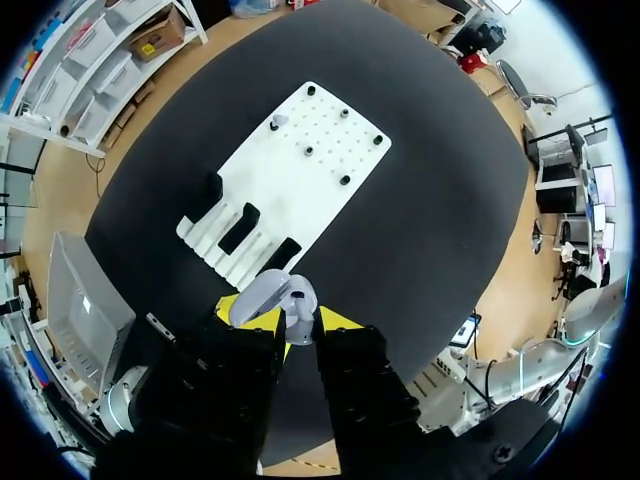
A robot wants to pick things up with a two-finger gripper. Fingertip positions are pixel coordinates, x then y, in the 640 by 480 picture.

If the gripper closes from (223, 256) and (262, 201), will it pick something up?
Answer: Yes

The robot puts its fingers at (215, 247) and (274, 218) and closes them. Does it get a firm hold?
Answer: Yes

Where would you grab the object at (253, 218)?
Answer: [[218, 251], [267, 205]]

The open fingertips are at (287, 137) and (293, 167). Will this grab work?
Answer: No

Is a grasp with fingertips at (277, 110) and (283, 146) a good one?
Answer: Yes

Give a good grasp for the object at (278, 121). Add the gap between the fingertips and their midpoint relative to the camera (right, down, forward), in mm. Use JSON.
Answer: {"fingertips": [[280, 110], [281, 145]], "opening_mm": 55, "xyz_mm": [-35, -140, 253]}

